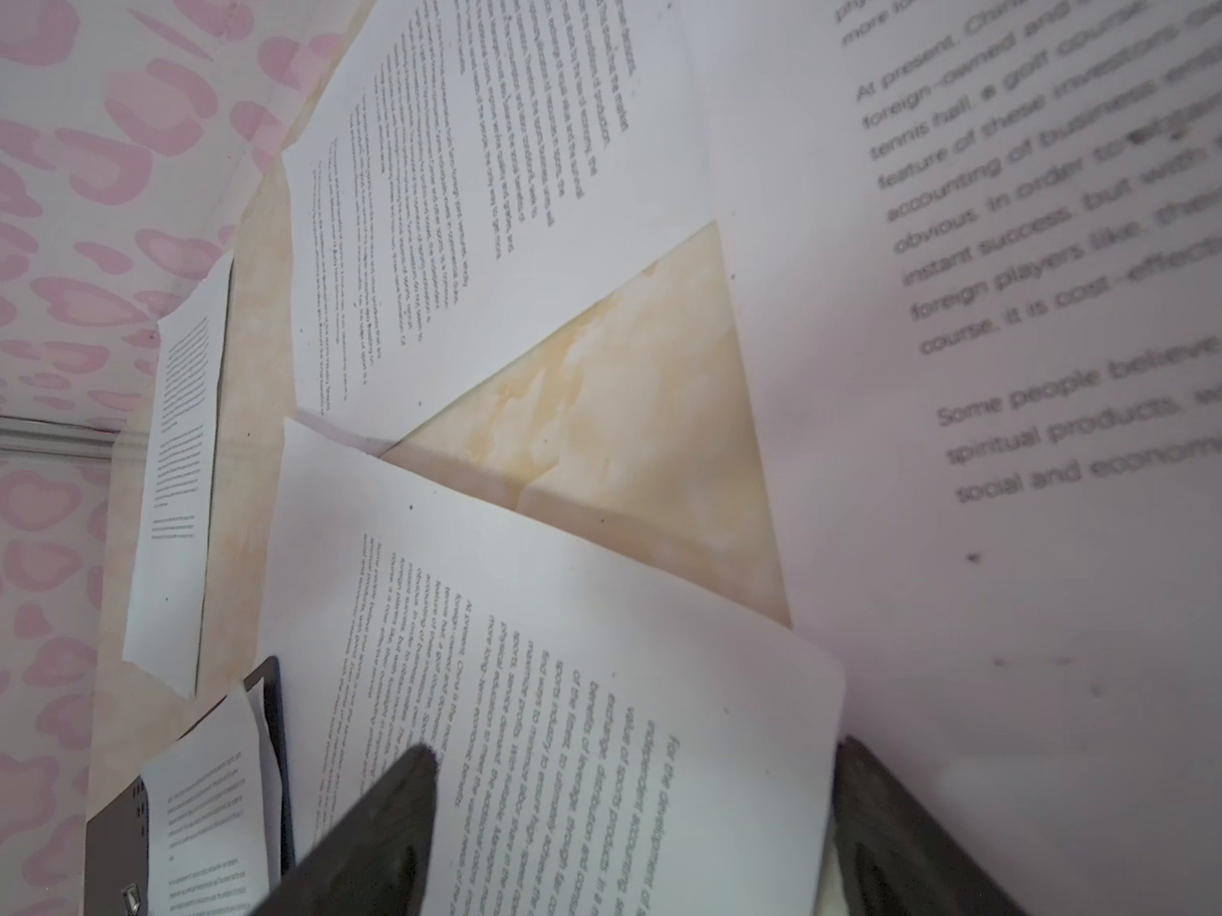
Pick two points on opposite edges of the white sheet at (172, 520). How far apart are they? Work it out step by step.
Physical span ~ 29.6 cm
Endpoints: (158, 677), (194, 290)
Span in pixels = sqrt((194 - 158)**2 + (677 - 290)**2) = 389 px
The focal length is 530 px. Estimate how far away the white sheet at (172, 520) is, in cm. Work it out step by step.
Distance from the camera = focal length * physical span / span in pixels = 530 * 29.6 / 389 = 40.3 cm
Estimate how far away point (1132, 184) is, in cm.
8.0
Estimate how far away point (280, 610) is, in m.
0.269
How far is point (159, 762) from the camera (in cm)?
36.0
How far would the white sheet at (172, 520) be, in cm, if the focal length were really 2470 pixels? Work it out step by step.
Distance from the camera = focal length * physical span / span in pixels = 2470 * 29.6 / 389 = 187.9 cm
